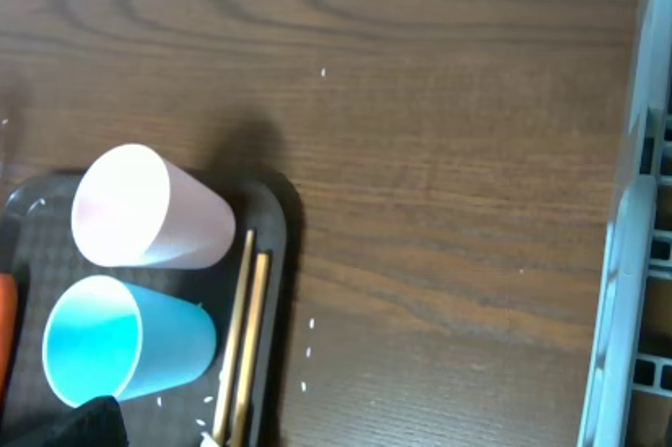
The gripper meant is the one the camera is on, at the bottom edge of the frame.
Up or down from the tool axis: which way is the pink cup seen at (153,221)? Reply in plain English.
To aim directly at the pink cup seen at (153,221), the end effector must shift, in its own frame, down.
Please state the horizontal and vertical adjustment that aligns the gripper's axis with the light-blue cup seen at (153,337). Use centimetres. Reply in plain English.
Shift 14.7 centimeters to the left and 10.7 centimeters down.
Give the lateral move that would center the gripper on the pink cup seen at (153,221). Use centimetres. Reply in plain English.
Estimate: 15.1 centimeters to the left.
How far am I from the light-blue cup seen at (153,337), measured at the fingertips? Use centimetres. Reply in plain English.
26.2 centimeters, roughly.
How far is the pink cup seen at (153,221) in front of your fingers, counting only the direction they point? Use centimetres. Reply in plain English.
That'd be 22.4 centimeters.
